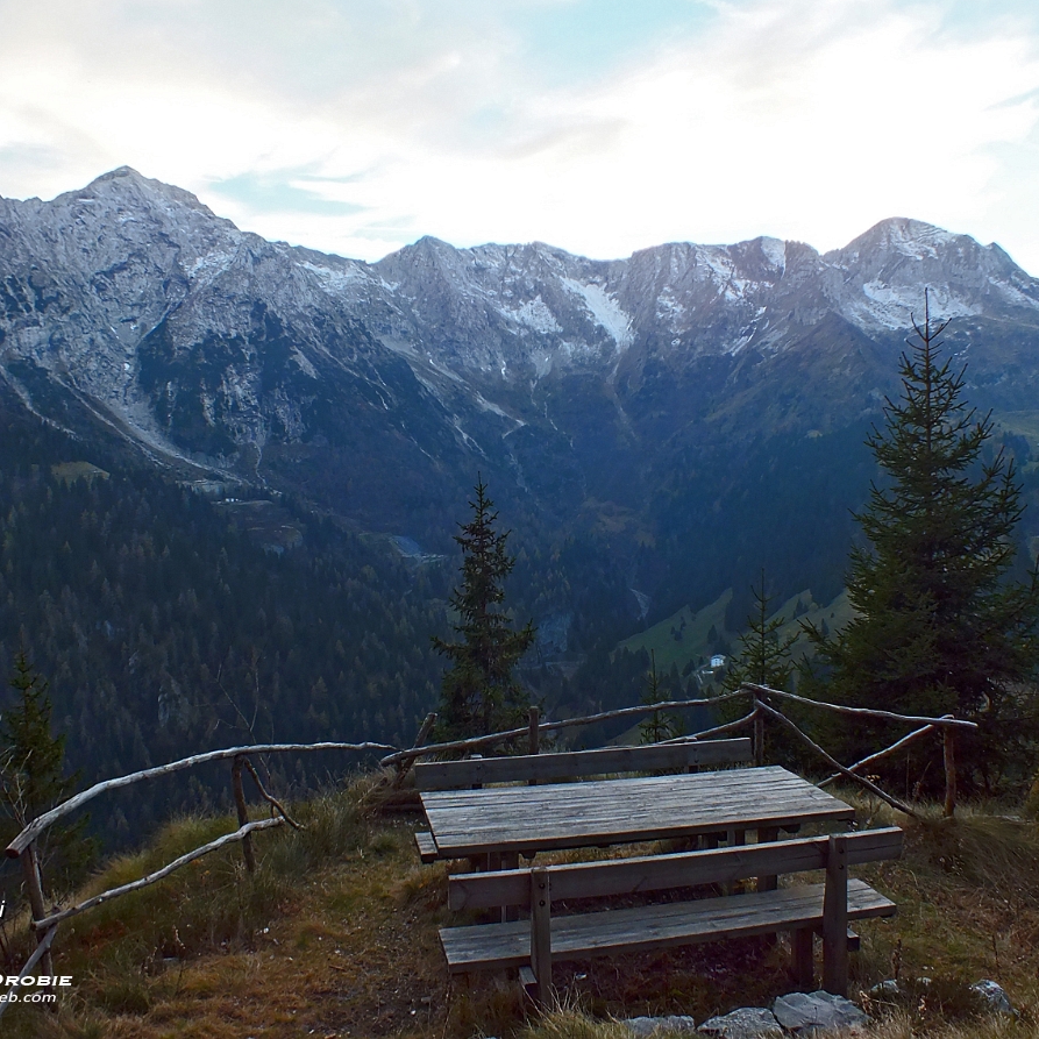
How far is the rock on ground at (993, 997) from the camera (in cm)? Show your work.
Edge pixels: (981, 979), (1010, 1016)
Actual size ≈ 35.4 cm
Apparent size = √((1010 - 981)² + (1016 - 979)²) = 47 px
Focal length ≈ 810 px
Distance = focal length · actual size / apparent size = 810 · 35.4 / 47 = 610.1 cm
